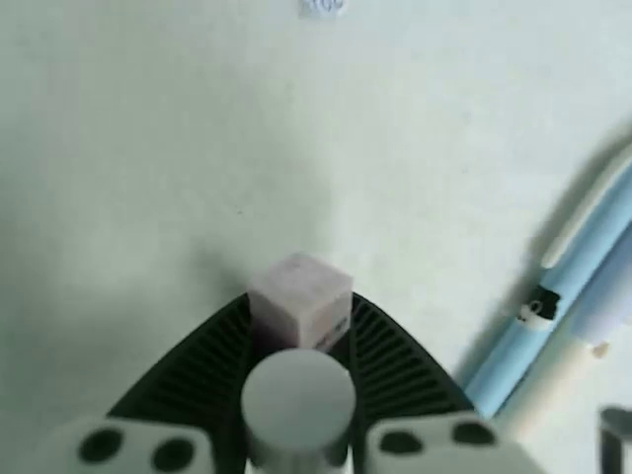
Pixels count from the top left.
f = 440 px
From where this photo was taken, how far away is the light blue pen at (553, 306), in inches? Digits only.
5.8

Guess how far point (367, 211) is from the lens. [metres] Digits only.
0.145

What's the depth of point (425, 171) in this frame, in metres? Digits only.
0.142

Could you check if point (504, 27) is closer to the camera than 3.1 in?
no

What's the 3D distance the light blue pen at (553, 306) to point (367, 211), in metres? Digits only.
0.068

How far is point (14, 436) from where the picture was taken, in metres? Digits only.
0.157

